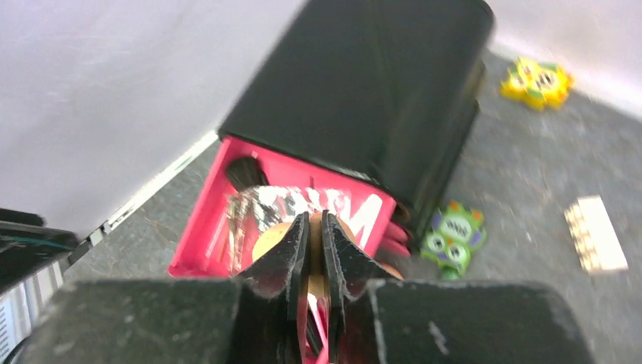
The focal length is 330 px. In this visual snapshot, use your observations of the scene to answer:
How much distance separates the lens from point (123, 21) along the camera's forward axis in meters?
0.433

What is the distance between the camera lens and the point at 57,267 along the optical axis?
52.9cm

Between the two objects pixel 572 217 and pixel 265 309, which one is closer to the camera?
pixel 265 309

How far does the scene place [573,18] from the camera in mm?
369

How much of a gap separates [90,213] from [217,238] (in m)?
0.396

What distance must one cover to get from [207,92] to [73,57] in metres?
0.196

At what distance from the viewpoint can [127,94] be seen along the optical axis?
0.495 metres

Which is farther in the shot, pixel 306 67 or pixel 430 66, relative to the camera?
pixel 306 67

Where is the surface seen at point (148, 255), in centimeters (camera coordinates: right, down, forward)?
(-25.5, 10.8, 48.4)

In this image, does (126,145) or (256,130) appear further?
(126,145)

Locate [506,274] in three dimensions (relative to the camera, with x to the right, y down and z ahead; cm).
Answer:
(19.4, 9.5, 33.5)

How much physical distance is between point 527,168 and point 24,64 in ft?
2.024

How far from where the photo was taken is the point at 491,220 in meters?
0.363

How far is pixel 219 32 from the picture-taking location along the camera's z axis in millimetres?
521

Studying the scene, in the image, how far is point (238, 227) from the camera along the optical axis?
0.303m

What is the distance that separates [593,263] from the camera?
0.297 meters

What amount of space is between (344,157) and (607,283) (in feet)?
0.945

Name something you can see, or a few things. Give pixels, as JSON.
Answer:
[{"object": "peach sponge", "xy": [271, 241]}]
